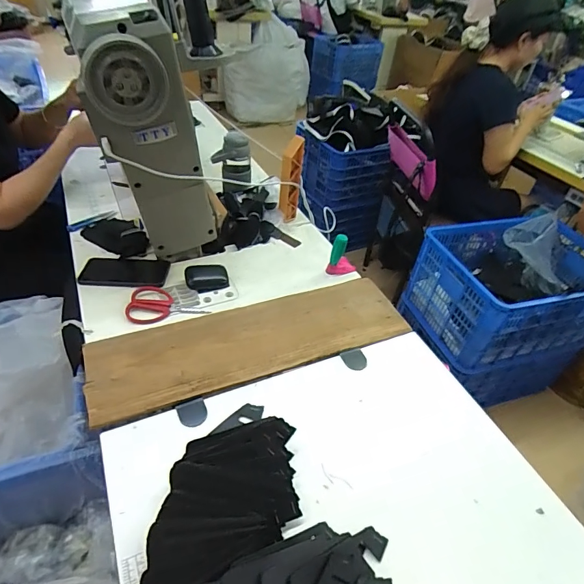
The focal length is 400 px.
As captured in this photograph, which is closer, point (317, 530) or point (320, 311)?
point (317, 530)

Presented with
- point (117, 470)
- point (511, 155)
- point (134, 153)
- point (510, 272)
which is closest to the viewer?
point (117, 470)

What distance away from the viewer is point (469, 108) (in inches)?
65.59

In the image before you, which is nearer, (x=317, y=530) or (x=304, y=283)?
(x=317, y=530)

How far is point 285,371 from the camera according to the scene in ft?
2.238

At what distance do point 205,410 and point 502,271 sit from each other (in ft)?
5.197

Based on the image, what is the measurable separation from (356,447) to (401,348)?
0.224 meters

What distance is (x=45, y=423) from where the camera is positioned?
2.710 feet

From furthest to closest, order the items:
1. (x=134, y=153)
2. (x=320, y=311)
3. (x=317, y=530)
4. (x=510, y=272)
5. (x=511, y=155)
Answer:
1. (x=510, y=272)
2. (x=511, y=155)
3. (x=320, y=311)
4. (x=134, y=153)
5. (x=317, y=530)

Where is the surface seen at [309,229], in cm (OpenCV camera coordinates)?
(4.7, -16.5, 106.3)

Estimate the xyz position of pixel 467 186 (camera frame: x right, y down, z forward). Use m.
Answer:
(0.820, -0.494, 1.895)

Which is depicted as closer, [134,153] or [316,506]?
[316,506]

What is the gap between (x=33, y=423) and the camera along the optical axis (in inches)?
32.14

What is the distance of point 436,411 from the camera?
65.0 centimetres

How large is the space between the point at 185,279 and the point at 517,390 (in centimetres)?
160.0

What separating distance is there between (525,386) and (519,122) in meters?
1.133

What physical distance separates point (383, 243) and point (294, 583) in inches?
65.76

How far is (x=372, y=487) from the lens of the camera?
54.3 centimetres

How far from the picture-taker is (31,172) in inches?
39.16

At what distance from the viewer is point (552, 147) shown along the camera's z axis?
6.086 feet

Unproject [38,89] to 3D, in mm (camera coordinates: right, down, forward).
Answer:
(-1143, -914, 1827)

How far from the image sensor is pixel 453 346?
1.490 metres

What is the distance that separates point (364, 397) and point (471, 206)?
1.596 meters
